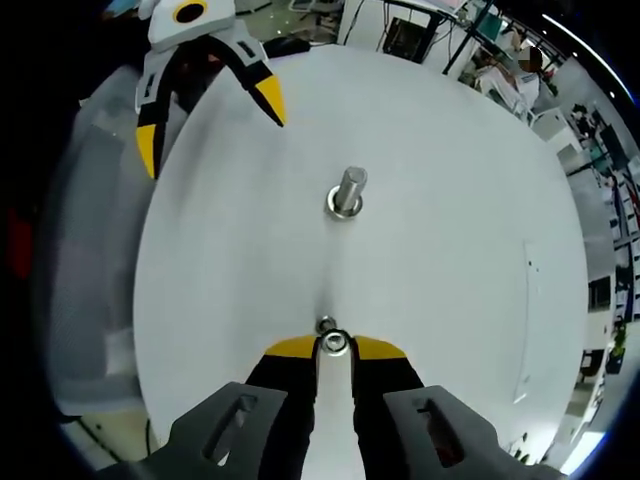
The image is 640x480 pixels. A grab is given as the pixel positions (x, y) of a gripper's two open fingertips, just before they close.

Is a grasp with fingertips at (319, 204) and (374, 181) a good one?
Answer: Yes

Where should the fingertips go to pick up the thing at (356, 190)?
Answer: [[326, 185], [368, 203]]

